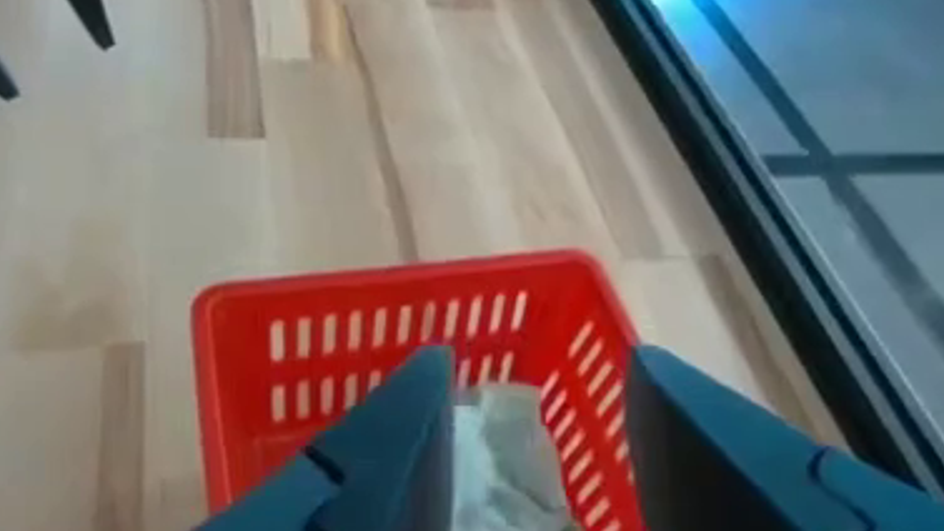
Q1. Based on this wrist cam shot, is the red basket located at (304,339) left of where the TCP is now? Write 1 for yes and 0 for no.
A1. 1

Q2. 190 mm forward along the gripper axis — would that still leave it short of the red basket? Write 1 for yes and 0 for no.
A2. 0

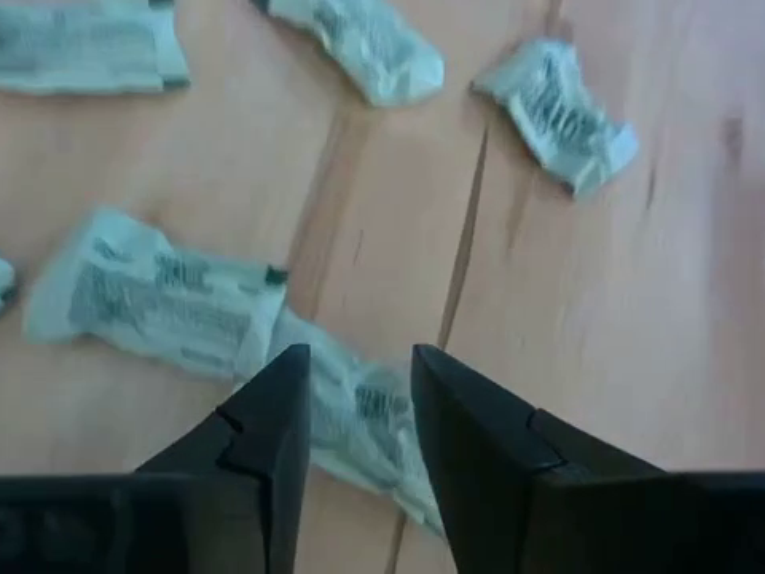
Q3. Based on this wrist cam shot, is the white sachet located at (584,145) left of where the TCP is now? Write 1 for yes and 0 for no.
A3. 0

Q4. 30 mm forward along the gripper axis — would that still leave it short of the white sachet located at (584,145)? Write 1 for yes and 0 for no.
A4. 1

